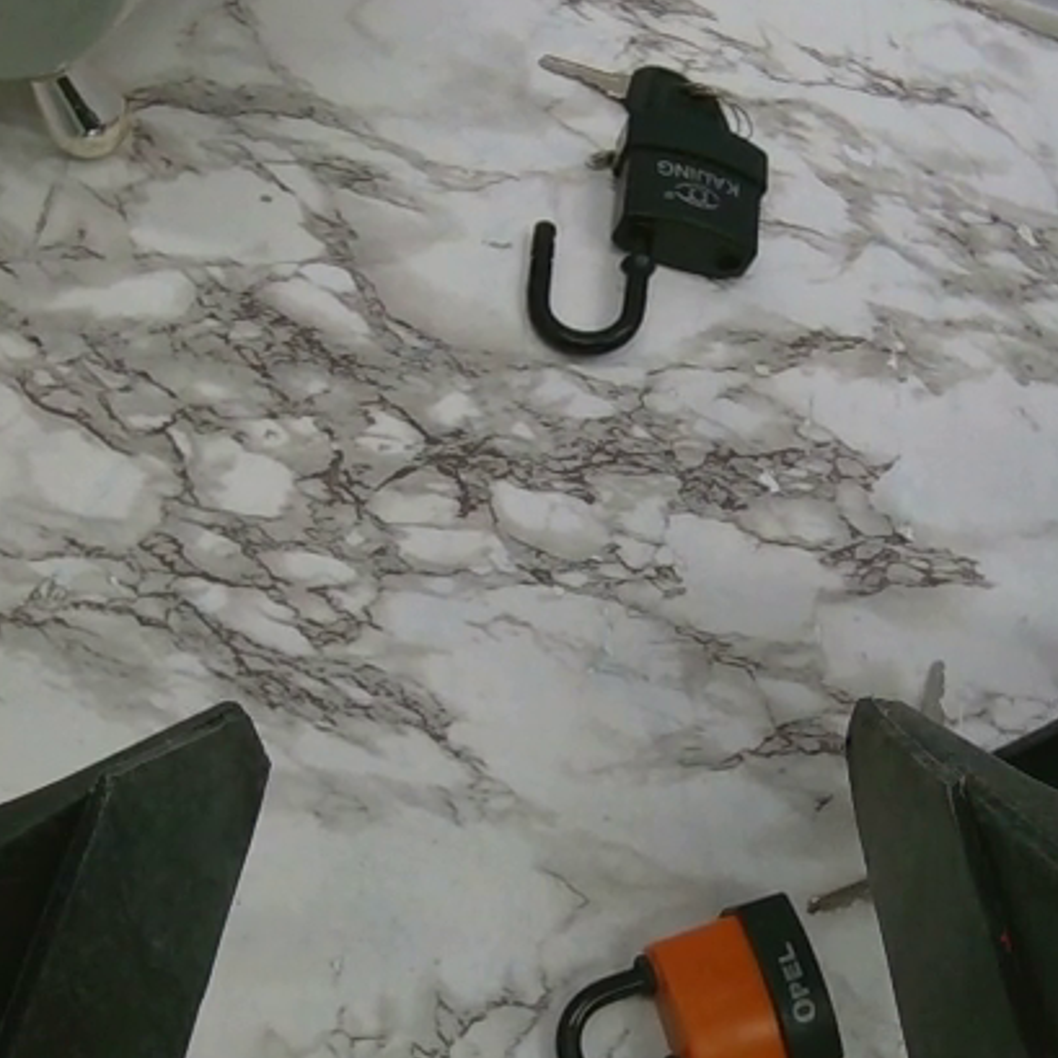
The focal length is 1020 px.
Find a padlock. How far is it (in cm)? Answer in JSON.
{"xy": [738, 986], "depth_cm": 26.4}
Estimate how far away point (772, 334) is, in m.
0.384
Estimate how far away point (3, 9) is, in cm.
26.8
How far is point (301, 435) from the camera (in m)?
0.310
